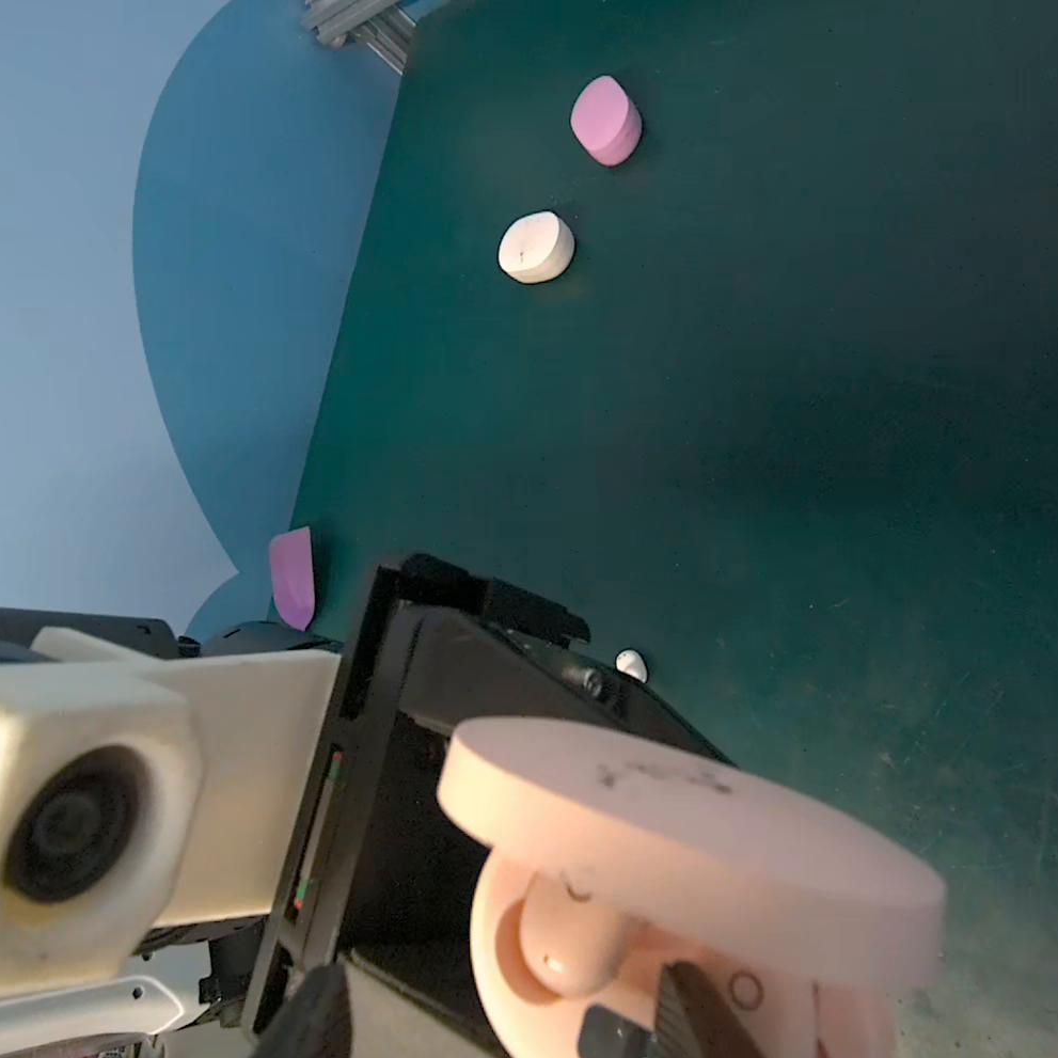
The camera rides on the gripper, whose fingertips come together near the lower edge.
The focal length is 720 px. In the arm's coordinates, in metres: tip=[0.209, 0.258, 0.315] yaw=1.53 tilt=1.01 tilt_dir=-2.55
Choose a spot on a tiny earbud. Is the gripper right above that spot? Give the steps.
Tiny earbud: pixel (574, 931)
Spot straight below the gripper: (532, 983)
Gap right in the picture ≈ 0.007 m
Gap up in the picture ≈ 0.007 m
Picture right, in the arm's axes = (cos(yaw), sin(yaw)) = (cos(1.53), sin(1.53)) = (0.041, 0.999)
Picture up, in the arm's axes = (-sin(yaw), cos(yaw)) = (-0.999, 0.041)
Move = gap right * picture right + gap up * picture up = 0.007 * (0.041, 0.999) + 0.007 * (-0.999, 0.041) = (-0.007, 0.007) m
New position = tip + move = (0.209, 0.258) + (-0.007, 0.007) = (0.202, 0.265) m
Length of the move = sqrt((-0.007)^2 + 0.007^2) = 0.010 m
Lined up (within 0.02 m)? 0.010 < 0.02, so yes
